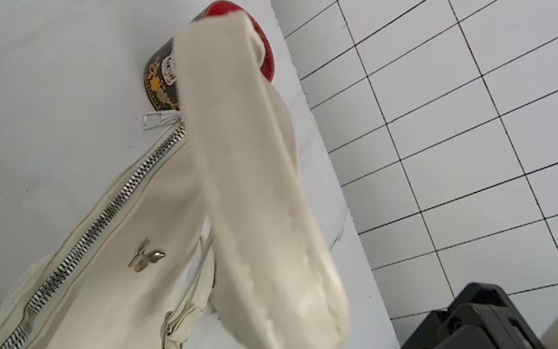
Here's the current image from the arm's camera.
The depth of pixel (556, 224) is 63.4 centimetres.
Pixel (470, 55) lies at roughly 65.6 centimetres from the camera.
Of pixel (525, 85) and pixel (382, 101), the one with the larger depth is pixel (382, 101).
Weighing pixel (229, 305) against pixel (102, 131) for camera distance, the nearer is pixel (229, 305).
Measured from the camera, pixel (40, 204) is 41.4 centimetres away.
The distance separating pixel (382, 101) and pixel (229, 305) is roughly 69.4 centimetres.
